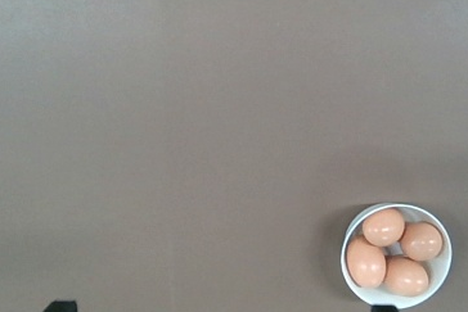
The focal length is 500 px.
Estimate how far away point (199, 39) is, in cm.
53.5
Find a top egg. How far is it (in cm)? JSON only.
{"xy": [382, 227], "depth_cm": 52.0}
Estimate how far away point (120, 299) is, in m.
0.578
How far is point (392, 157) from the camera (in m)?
0.554
